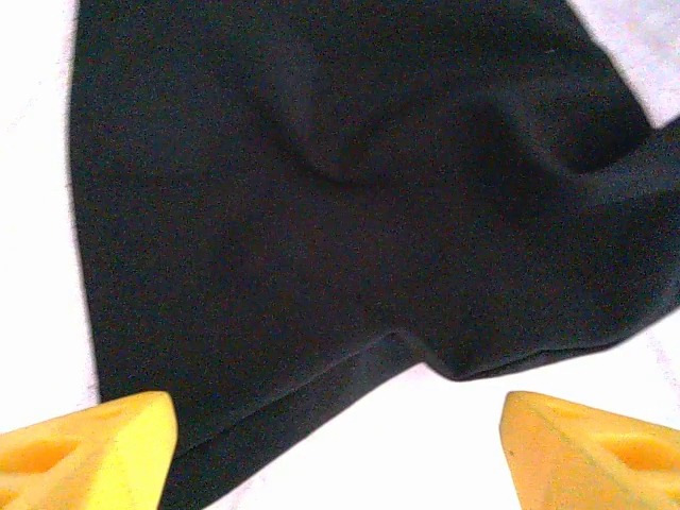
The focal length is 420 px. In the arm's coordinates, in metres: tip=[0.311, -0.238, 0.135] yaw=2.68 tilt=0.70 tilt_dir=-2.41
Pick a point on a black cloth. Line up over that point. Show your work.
Black cloth: at (332, 196)
Spot straight below the gripper: (269, 374)
Gap right in the picture ≈ 0.032 m
Gap up in the picture ≈ 0.088 m
Picture right, in the arm's axes = (cos(yaw), sin(yaw)) = (cos(2.68), sin(2.68)) = (-0.895, 0.445)
Picture up, in the arm's axes = (-sin(yaw), cos(yaw)) = (-0.445, -0.895)
Move = gap right × picture right + gap up × picture up = 0.032 × (-0.895, 0.445) + 0.088 × (-0.445, -0.895) = (-0.068, -0.065) m
Goal = tip + move = (0.311, -0.238) + (-0.068, -0.065) = (0.243, -0.303) m
Length of the move = √((-0.068)² + (-0.065)²) = 0.094 m
Lined up to begin with (within 0.02 m)? 0.094 ≥ 0.02, so no
